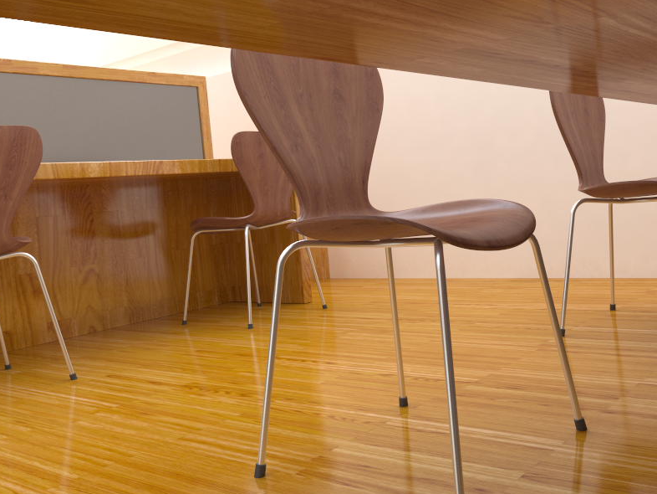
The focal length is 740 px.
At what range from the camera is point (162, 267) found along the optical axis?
121 inches

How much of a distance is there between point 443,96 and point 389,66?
2.72 m

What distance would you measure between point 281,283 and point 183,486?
35 cm

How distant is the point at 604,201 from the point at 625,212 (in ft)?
3.35

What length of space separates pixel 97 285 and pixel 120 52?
2.58m

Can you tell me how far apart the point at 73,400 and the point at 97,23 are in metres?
1.44

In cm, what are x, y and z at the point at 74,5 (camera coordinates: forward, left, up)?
(46, 16, 15)

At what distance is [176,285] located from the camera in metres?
3.13

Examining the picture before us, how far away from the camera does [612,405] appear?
137 centimetres

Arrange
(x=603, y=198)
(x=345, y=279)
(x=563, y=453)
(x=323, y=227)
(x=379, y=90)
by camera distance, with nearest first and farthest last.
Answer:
(x=323, y=227), (x=563, y=453), (x=379, y=90), (x=603, y=198), (x=345, y=279)

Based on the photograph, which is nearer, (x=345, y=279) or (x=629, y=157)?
(x=629, y=157)

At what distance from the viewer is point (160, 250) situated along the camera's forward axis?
3.06 metres

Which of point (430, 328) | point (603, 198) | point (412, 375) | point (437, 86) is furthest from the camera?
point (437, 86)

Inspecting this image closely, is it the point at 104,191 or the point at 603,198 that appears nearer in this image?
the point at 603,198

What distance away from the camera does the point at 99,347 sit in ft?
8.15

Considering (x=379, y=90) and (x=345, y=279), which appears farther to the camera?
(x=345, y=279)

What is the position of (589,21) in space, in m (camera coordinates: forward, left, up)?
(0.65, -0.23, 0.20)

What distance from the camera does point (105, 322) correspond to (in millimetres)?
2855

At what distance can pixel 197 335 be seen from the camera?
2543mm

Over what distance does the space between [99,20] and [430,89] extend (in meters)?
3.08

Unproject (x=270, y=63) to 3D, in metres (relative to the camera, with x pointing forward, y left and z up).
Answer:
(1.20, 0.09, 0.30)

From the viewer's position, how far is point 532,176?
126 inches

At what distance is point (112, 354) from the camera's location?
2327 mm
